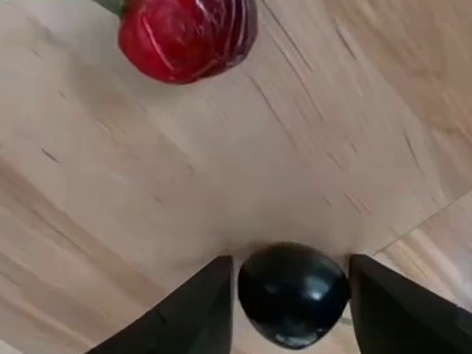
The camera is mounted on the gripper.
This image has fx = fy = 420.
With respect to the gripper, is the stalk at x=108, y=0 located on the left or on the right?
left
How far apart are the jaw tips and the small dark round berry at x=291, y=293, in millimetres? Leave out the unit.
15
